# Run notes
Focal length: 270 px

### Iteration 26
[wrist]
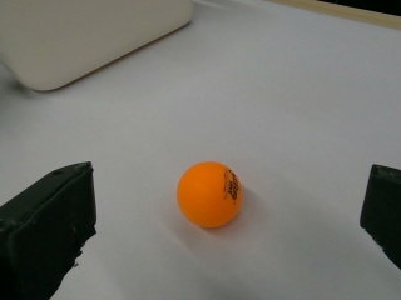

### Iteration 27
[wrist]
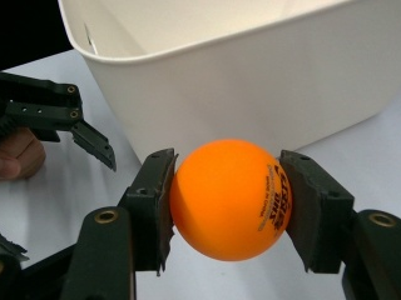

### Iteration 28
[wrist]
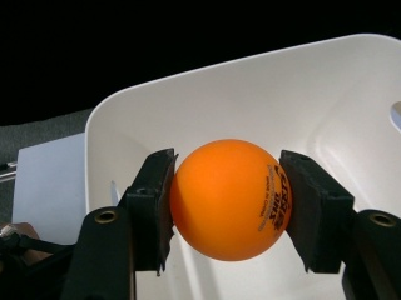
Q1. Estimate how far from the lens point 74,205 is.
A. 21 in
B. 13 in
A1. B

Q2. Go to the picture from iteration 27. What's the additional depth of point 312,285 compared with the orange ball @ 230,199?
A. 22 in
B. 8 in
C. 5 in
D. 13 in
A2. C

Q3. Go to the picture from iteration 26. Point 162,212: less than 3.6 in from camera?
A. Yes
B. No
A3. B

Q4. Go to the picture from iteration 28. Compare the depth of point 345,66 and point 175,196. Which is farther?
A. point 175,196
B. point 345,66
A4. B

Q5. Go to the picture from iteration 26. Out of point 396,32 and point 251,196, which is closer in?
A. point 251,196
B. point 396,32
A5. A

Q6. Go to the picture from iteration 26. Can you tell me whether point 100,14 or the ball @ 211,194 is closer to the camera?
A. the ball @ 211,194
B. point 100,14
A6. A

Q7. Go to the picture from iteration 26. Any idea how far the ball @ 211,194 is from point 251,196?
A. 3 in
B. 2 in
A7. B

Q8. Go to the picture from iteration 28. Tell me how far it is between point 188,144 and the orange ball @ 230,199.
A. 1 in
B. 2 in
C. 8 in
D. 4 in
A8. C

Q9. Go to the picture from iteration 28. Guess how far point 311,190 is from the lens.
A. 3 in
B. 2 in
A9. A

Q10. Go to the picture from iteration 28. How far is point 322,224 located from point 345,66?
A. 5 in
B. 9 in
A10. B

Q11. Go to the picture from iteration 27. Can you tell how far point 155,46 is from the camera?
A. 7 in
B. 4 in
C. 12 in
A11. C

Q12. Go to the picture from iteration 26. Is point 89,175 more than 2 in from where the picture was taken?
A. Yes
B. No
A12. A

